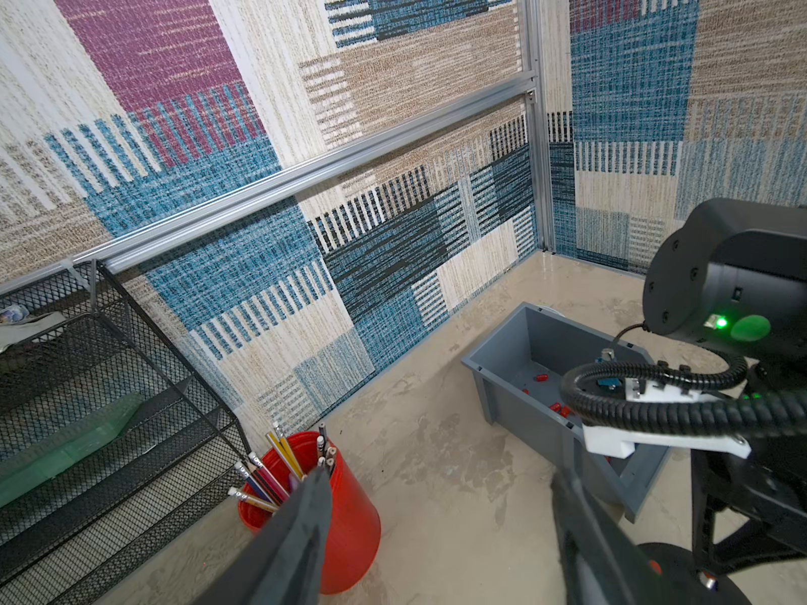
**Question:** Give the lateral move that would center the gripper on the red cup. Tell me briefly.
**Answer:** 10 cm left to line up with the red cup.

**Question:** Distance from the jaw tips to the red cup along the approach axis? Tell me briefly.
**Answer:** Around 17 cm forward.

